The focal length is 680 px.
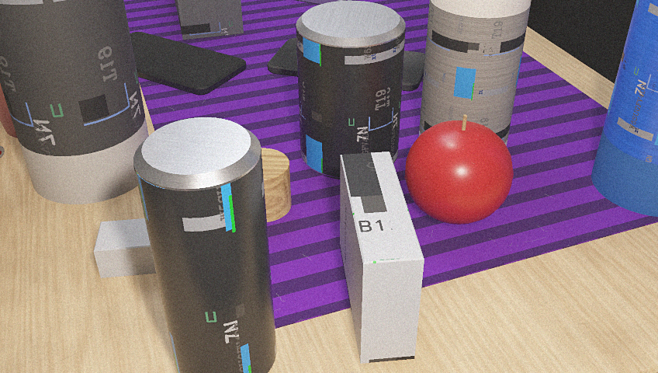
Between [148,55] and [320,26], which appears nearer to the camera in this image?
[320,26]

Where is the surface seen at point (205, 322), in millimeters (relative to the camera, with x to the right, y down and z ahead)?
(-56, 62, 308)

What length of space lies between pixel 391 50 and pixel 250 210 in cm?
20.1

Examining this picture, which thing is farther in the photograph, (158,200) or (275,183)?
(275,183)

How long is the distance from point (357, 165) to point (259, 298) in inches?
4.08

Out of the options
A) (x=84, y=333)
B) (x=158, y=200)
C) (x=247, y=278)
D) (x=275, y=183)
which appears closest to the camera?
(x=158, y=200)

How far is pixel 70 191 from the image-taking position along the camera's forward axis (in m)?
0.470

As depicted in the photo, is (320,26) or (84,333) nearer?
(84,333)

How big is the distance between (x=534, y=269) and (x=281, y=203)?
0.166 m

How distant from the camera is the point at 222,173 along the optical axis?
269 millimetres

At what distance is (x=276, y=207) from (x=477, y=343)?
15.9cm

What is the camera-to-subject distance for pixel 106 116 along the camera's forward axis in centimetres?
44.9

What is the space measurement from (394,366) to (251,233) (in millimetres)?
121

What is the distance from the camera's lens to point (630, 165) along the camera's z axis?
1.475ft

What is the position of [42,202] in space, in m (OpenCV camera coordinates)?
(-0.201, 0.011, 0.479)

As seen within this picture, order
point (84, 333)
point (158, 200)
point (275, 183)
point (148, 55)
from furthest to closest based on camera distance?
point (148, 55) → point (275, 183) → point (84, 333) → point (158, 200)

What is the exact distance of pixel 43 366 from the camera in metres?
0.360

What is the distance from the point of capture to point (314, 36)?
43.9 cm

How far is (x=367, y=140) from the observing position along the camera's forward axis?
47.3cm

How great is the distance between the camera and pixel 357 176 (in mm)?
375

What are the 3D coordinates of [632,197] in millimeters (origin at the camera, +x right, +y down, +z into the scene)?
(204, 8, 458)

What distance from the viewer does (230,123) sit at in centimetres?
29.8

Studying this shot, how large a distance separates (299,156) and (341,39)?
0.118 metres
